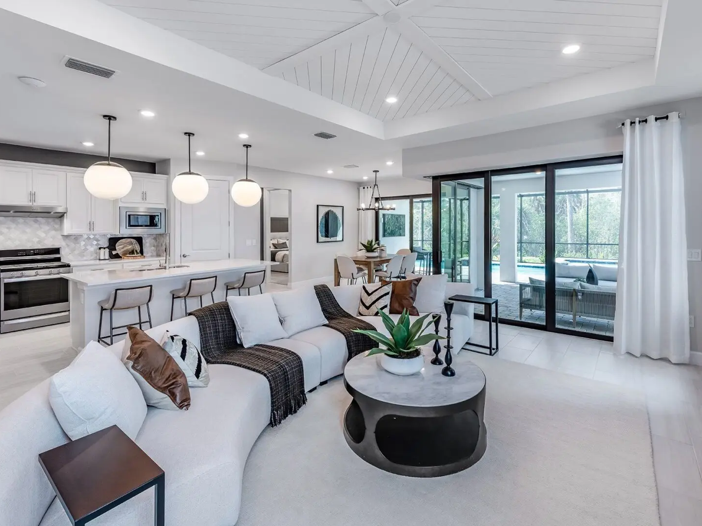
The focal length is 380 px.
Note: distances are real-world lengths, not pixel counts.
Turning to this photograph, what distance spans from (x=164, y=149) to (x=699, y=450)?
6.87 m

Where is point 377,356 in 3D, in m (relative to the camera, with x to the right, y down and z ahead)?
(0.21, 0.72, 2.92)

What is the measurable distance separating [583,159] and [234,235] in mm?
5895

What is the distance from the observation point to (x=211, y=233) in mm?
6938

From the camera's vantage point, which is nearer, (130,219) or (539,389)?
(539,389)

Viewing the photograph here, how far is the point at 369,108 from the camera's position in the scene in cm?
462

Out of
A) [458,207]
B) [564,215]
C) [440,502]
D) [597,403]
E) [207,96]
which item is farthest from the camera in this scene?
[458,207]

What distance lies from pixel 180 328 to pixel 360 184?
7.85 m

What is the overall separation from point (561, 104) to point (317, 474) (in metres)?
4.04

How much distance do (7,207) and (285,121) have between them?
4063 millimetres

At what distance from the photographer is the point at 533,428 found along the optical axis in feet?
8.41

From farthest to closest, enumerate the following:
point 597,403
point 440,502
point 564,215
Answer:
point 564,215, point 597,403, point 440,502

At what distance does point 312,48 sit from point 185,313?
3.67 metres

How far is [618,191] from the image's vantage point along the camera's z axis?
4345 millimetres

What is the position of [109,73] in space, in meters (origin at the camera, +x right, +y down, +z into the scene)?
(-1.89, -1.49, 3.05)

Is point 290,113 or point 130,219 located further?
point 130,219

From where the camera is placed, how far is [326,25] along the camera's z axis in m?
2.76

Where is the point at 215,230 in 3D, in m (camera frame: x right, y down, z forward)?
(-2.46, -0.60, 6.98)

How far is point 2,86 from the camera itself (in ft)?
11.2

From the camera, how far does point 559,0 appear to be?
96.1 inches

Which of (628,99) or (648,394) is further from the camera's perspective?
(628,99)

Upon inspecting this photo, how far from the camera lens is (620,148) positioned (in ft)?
13.3

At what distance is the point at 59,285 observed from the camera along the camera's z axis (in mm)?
5620
